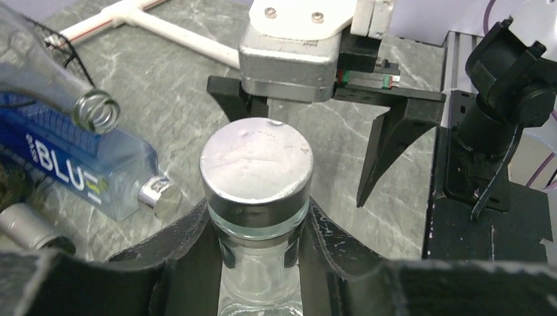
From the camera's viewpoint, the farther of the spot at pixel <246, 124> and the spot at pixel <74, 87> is the spot at pixel <74, 87>.
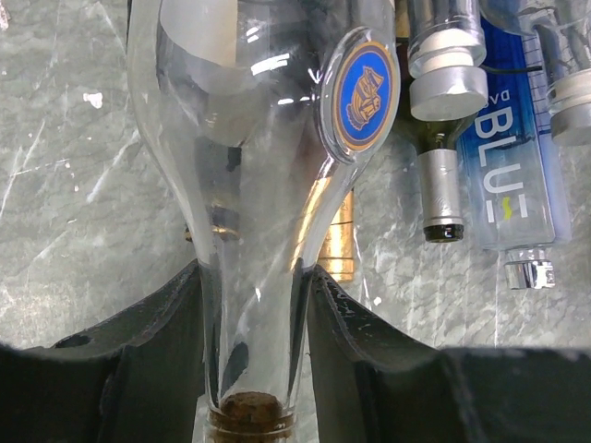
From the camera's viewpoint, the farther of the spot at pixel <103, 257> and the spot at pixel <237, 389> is the spot at pixel <103, 257>.
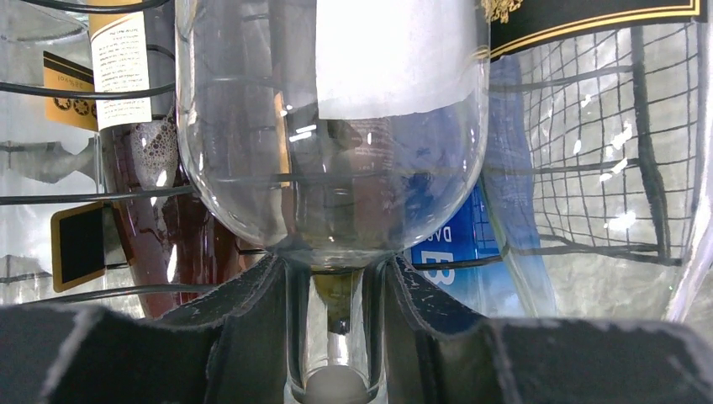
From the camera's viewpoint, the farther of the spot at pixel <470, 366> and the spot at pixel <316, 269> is the spot at pixel <316, 269>.
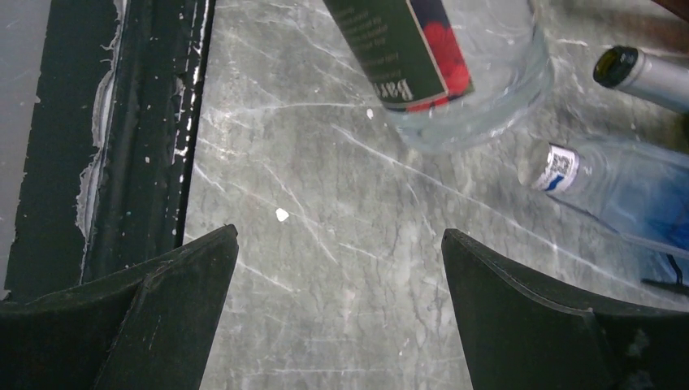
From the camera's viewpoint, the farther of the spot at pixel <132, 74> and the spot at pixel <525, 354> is the spot at pixel <132, 74>.
